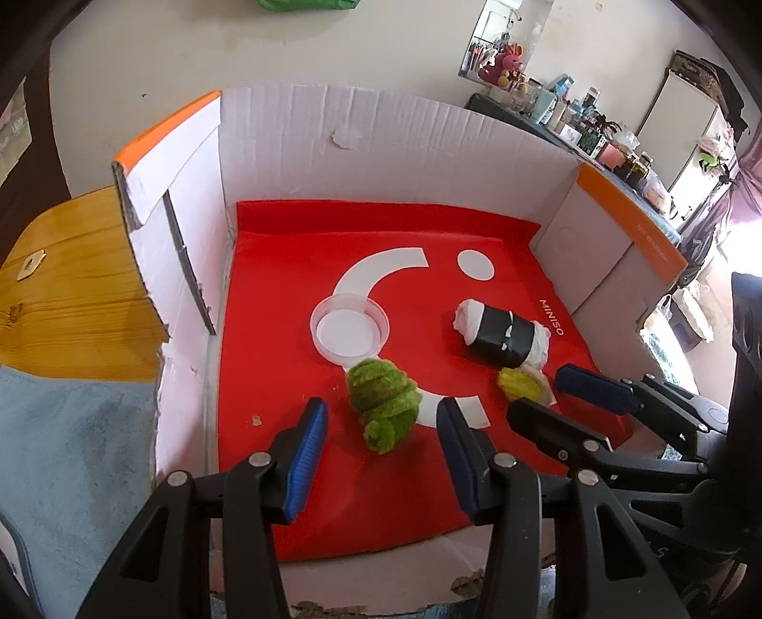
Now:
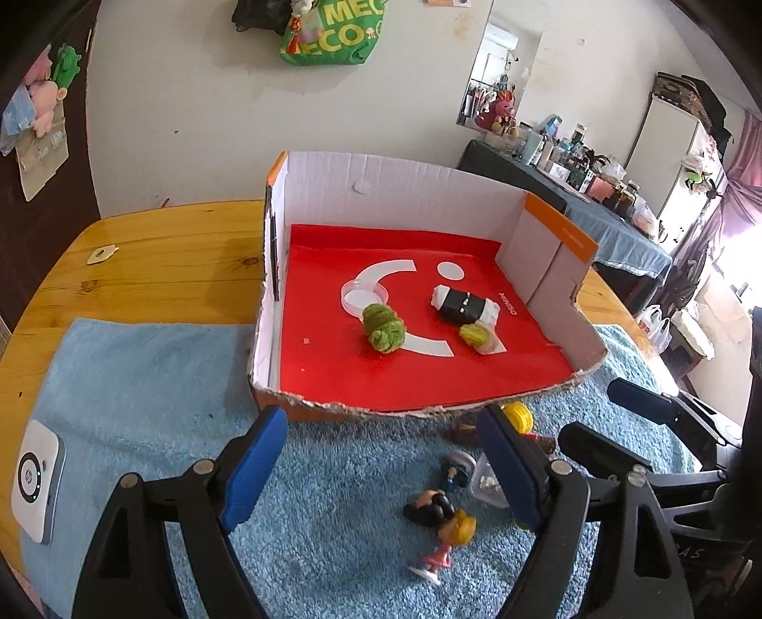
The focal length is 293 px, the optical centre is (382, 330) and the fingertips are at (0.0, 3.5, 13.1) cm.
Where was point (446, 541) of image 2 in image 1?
out of view
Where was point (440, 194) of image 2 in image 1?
[466, 150]
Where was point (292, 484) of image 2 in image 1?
out of view
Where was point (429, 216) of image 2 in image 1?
[445, 183]
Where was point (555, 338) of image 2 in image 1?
[607, 369]
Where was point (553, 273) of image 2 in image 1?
[614, 281]
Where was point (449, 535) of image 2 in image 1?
out of view
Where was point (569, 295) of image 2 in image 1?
[635, 319]
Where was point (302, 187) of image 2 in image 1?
[246, 142]
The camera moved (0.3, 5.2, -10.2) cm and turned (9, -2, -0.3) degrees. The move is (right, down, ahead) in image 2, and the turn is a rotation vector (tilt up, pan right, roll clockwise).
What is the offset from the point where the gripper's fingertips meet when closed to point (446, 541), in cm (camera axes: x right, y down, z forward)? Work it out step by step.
Match in image 1: out of view, so can't triangulate
Estimated depth: about 13.1 cm
Right of the camera: about 3.6 cm
Down from the camera: about 11.9 cm
Offset = (right, down, depth) - fingertips = (3.6, 11.9, 13.1) - (0.0, 3.5, 13.1) = (3.6, 8.4, 0.0) cm
Is that point where the fingertips would close? no
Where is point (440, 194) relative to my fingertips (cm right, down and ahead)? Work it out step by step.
Match in image 1: (466, 150)
Lens distortion: too large to triangulate
Estimated depth: about 29.2 cm
Right of the camera: about 6.4 cm
Down from the camera: about -15.0 cm
Offset = (right, down, depth) - fingertips = (6.4, -15.0, 29.2) - (0.0, 3.5, 13.1) = (6.4, -18.5, 16.1) cm
Is that point where the fingertips would close? no
